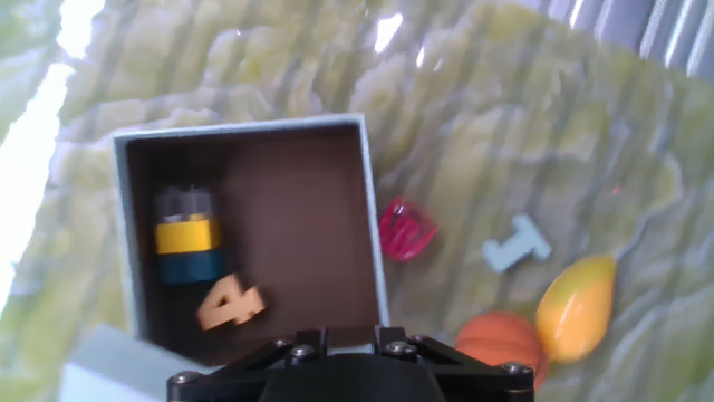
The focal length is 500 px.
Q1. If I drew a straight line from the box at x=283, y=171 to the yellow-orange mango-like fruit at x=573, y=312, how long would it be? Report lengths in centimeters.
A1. Roughly 22.2 cm.

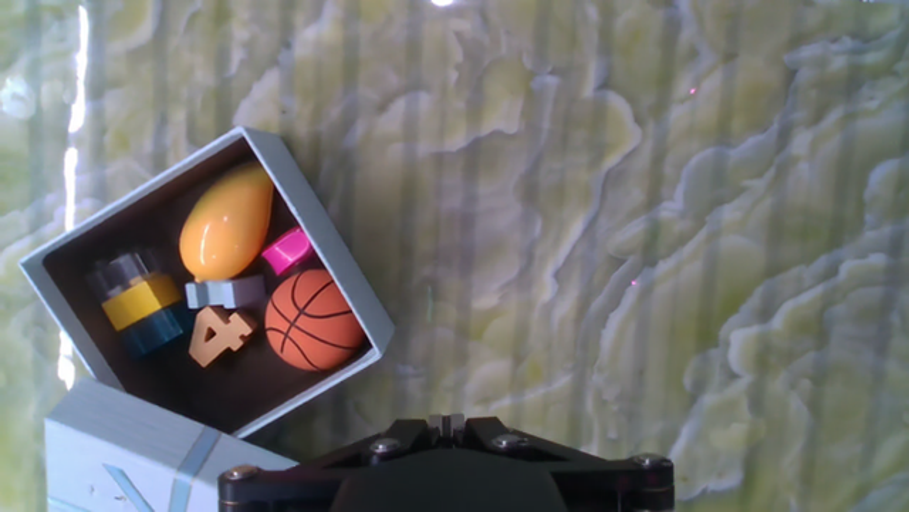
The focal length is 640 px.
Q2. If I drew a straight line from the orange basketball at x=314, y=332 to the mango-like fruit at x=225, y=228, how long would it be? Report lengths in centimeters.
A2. Roughly 8.5 cm.

